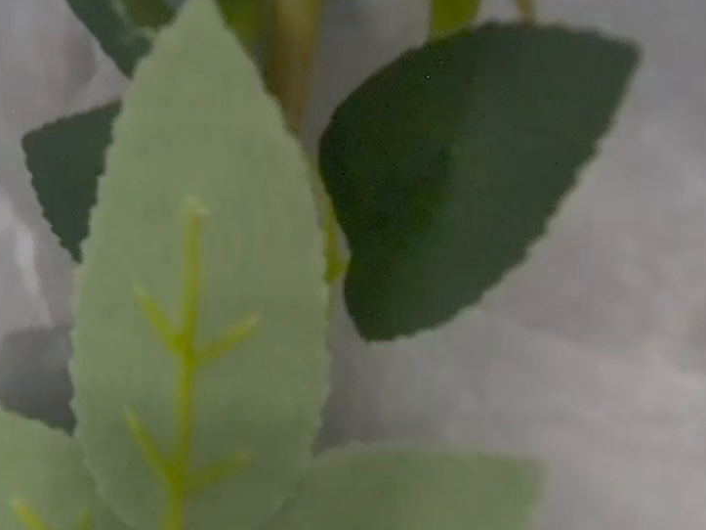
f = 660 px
Camera-to-spot at pixel x=636, y=180 range? In cm, please.
Answer:
11.5 cm.
How far into the scene is the spot at pixel x=193, y=346, counting from the camera? In cm, please.
Answer:
7.3 cm.
how far the spot at pixel x=172, y=283 from the spot at pixel x=636, y=180
In cm, please.
Answer:
7.7 cm.
I'm trying to figure out if the spot at pixel x=590, y=221 or the spot at pixel x=38, y=420 is closer to the camera. Which?
Answer:
The spot at pixel x=38, y=420.
What margin of depth does the spot at pixel x=672, y=202 have over the spot at pixel x=172, y=283? In cm, please.
Answer:
4.3 cm.
Report the depth value at the spot at pixel x=16, y=3. In cm, please.
Answer:
10.2 cm.
What's the length of the vector from the spot at pixel x=193, y=346 to the spot at pixel x=16, y=3? In cm, please.
Answer:
6.8 cm.
Could you work out the distance between the spot at pixel x=672, y=202 and the spot at pixel x=38, y=420? In cm, please.
Answer:
10.2 cm.
